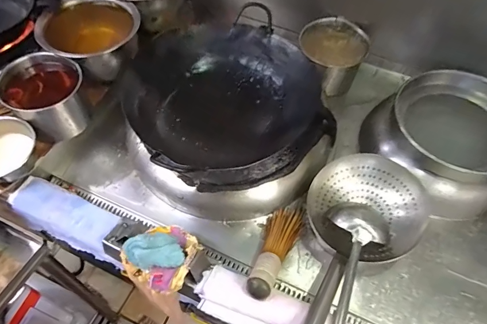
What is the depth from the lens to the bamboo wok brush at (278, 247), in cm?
72.9
